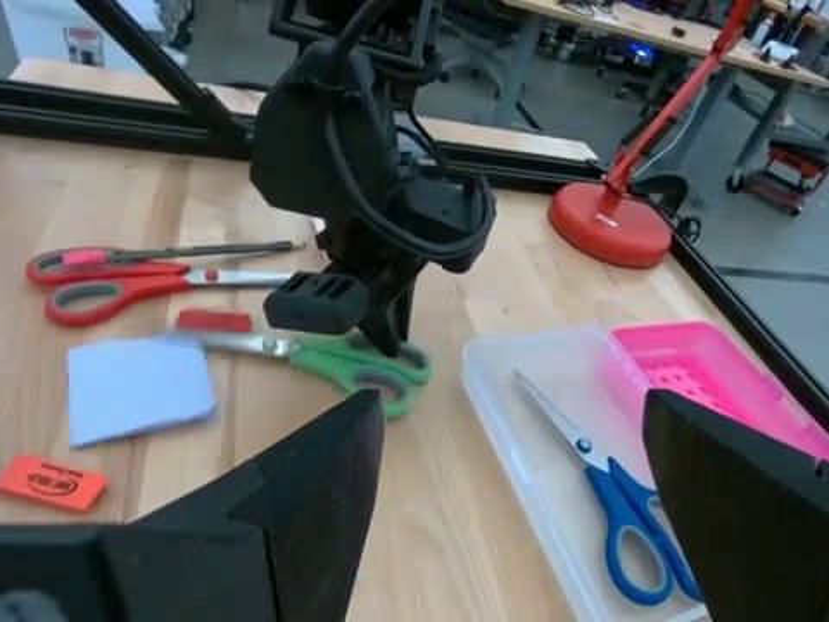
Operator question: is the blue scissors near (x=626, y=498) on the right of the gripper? yes
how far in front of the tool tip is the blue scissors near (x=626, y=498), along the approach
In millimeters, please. 204
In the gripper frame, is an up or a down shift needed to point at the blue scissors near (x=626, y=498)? down
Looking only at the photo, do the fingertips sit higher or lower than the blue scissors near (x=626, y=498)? higher
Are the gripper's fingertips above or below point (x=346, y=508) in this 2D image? above
